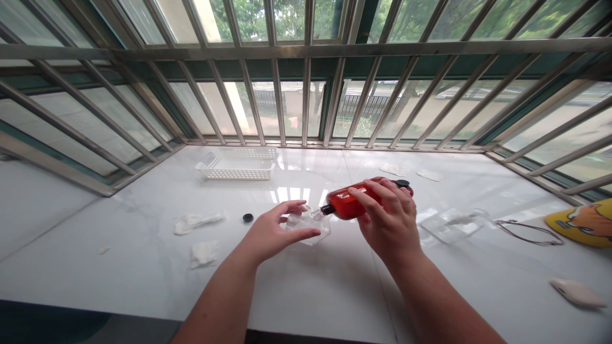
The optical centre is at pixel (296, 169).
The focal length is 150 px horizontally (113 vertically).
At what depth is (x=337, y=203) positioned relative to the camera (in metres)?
0.266

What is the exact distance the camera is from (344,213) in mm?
264

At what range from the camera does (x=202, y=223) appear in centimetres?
38.7

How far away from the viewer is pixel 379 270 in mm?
300

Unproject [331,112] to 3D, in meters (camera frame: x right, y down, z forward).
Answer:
(0.131, -0.285, 0.556)

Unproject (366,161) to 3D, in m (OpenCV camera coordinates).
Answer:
(0.342, -0.057, 0.716)

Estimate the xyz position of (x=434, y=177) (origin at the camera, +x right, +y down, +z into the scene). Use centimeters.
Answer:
(48.7, 3.5, 52.1)

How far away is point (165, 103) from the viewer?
631 mm

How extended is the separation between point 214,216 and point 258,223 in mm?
193

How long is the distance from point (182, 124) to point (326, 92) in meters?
0.712

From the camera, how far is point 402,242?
220 millimetres

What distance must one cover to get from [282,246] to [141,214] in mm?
462

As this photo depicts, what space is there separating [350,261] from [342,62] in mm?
672

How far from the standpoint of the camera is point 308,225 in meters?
0.302

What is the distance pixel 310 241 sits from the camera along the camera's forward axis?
30.1cm

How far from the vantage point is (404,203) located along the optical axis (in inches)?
9.32
